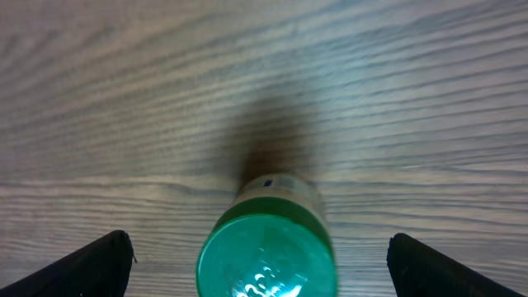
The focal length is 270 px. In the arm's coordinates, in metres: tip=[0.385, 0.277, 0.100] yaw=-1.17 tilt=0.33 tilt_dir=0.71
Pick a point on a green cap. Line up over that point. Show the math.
Green cap: pixel (265, 259)
Going straight down, the gripper lands at: (265, 226)
Gap right in the image ≈ 0.000 m
Gap up in the image ≈ -0.014 m
Image right, in the arm's axes = (cos(yaw), sin(yaw)) = (cos(-1.17), sin(-1.17)) = (0.390, -0.921)
Image up, in the arm's axes = (-sin(yaw), cos(yaw)) = (0.921, 0.390)
Move = gap right × image right + gap up × image up = 0.000 × (0.390, -0.921) + (-0.014) × (0.921, 0.390) = (-0.013, -0.005) m
New position = tip + move = (0.385, 0.277) + (-0.013, -0.005) = (0.372, 0.272) m
Distance to move = √((-0.013)² + (-0.005)²) = 0.014 m
Already lined up (within 0.02 m)? 0.014 < 0.02, so yes
